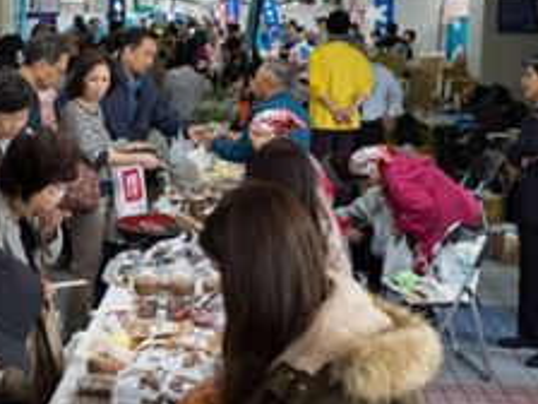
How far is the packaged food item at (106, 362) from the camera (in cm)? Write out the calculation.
Opposite edges: (86, 362), (125, 365)
True size ≈ 13.2 cm
Size in pixels = sqrt((125 - 86)^2 + (365 - 362)^2) = 39 px
Focal length ≈ 960 px
Depth = focal length * true size / size in pixels = 960 * 13.2 / 39 = 324.9 cm
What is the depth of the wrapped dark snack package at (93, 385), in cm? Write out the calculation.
Opposite edges: (77, 384), (114, 387)
True size ≈ 12.1 cm
Size in pixels = sqrt((114 - 77)^2 + (387 - 384)^2) = 37 px
Depth = focal length * true size / size in pixels = 960 * 12.1 / 37 = 313.9 cm
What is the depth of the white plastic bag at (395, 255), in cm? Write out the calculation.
Opposite edges: (392, 234), (388, 279)
True size ≈ 26.0 cm
Size in pixels = sqrt((392 - 388)^2 + (279 - 234)^2) = 45 px
Depth = focal length * true size / size in pixels = 960 * 26.0 / 45 = 554.7 cm
